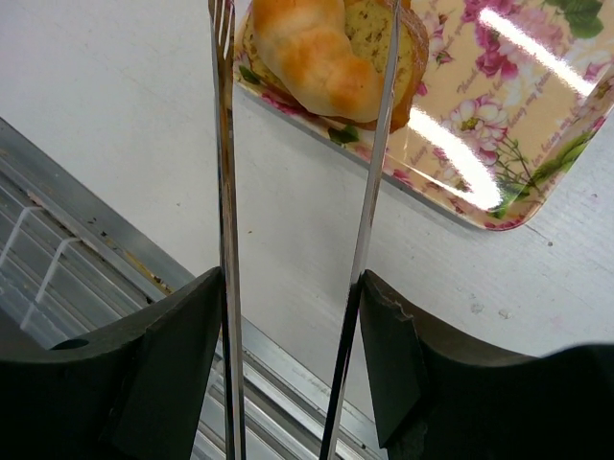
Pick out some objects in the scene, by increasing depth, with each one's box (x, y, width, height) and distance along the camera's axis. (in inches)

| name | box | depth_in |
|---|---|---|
| bread roll | [244, 0, 184, 130] | 7.3 |
| bread slice | [243, 0, 186, 132] | 8.3 |
| floral tray | [234, 0, 380, 230] | 8.4 |
| metal dish rack | [0, 120, 387, 339] | 12.2 |

